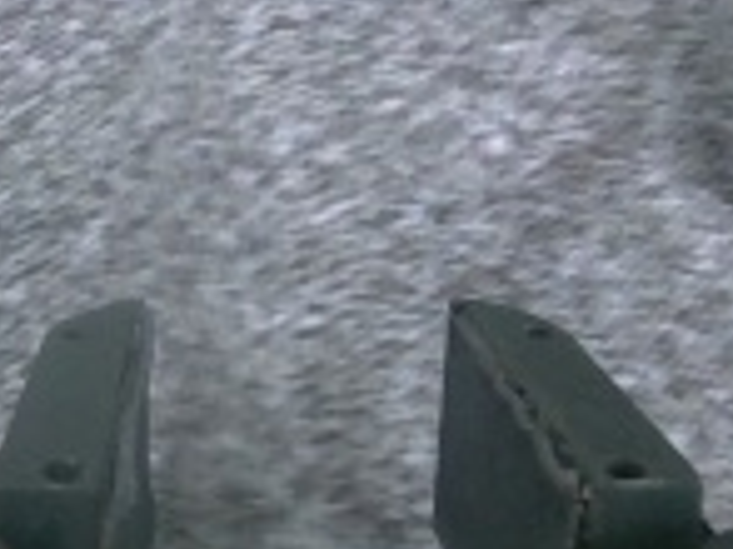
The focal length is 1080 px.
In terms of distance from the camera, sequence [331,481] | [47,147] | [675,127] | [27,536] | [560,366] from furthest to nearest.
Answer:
[675,127] → [47,147] → [331,481] → [560,366] → [27,536]

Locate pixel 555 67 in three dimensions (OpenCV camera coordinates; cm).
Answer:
(2.8, -3.1, 17.2)

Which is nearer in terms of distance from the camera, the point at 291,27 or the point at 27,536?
the point at 27,536

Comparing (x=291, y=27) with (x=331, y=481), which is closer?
(x=331, y=481)

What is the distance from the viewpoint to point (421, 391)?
0.130 meters

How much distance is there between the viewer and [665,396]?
0.132 metres

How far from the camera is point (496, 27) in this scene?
0.175 metres

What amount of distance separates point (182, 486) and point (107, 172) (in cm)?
5.2

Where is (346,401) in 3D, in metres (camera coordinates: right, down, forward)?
(-0.003, 0.015, 0.128)

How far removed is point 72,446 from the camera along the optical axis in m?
0.075

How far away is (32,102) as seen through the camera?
0.506 ft

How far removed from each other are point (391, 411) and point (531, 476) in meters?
0.047

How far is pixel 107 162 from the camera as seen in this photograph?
0.149 m

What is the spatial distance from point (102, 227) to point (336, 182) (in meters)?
0.033

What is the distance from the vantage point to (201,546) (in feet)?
0.367

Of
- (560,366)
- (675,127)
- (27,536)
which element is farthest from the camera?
(675,127)

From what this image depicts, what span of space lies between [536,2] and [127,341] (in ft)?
0.358

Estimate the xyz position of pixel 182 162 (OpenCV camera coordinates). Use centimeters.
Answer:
(-2.6, -1.6, 15.2)

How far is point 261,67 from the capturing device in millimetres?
165

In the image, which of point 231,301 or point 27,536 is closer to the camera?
point 27,536

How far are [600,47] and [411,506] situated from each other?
0.289ft

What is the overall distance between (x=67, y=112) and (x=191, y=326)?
0.143ft

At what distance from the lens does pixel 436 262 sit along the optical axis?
0.144 m
